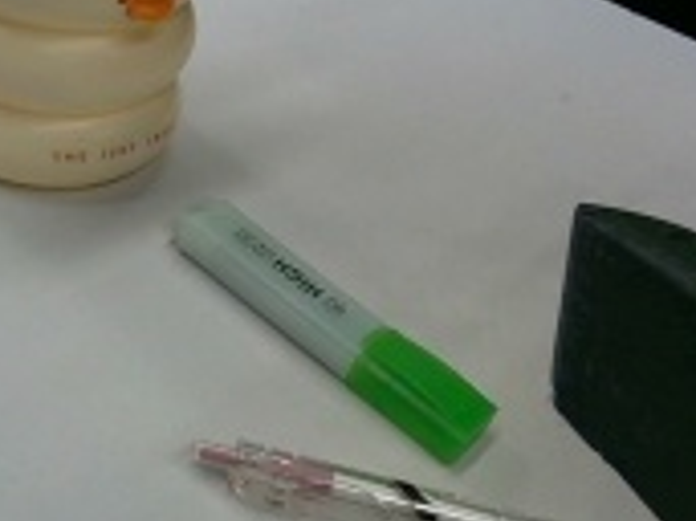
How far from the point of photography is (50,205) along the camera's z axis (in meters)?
0.30

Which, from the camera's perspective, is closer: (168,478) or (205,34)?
(168,478)

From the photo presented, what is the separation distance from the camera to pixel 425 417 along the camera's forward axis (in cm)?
26.8

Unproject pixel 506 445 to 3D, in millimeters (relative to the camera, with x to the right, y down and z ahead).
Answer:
(46, 56, 286)

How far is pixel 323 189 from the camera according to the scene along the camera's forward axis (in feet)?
1.18

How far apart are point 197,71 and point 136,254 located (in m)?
0.14

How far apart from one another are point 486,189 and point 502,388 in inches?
4.59

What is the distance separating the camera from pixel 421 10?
0.53 meters

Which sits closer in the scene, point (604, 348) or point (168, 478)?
point (604, 348)

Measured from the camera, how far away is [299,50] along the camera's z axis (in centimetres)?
44.6

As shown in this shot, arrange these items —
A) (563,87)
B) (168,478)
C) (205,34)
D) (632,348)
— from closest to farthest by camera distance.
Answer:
1. (632,348)
2. (168,478)
3. (205,34)
4. (563,87)

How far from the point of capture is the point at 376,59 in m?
0.46

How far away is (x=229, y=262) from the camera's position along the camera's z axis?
11.50 inches

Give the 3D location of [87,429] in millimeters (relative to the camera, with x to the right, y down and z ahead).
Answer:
(-72, 47, 240)

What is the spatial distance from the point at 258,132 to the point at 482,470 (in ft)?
0.57

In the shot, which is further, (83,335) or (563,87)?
(563,87)

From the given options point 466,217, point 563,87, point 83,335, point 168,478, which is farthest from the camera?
point 563,87

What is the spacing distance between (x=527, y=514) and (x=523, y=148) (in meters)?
0.21

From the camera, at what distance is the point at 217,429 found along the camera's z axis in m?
0.26

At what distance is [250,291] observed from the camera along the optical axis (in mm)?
289

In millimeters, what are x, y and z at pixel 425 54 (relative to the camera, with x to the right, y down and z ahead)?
(39, -110, 480)

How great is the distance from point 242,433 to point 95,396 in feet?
0.14
